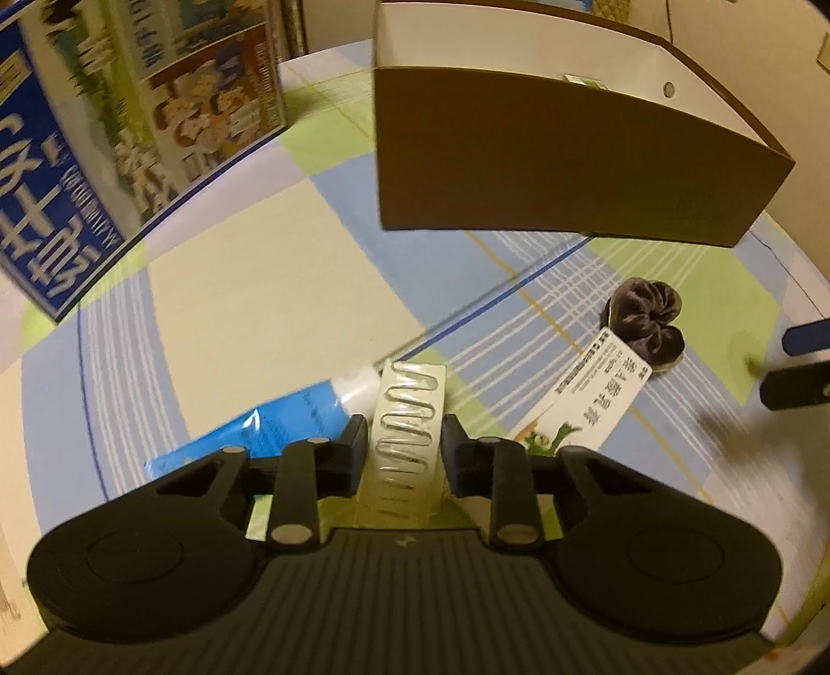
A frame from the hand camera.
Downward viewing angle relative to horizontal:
62 degrees
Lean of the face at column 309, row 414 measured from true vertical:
72 degrees
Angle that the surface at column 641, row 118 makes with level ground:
89 degrees
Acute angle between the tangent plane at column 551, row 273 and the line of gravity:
90 degrees
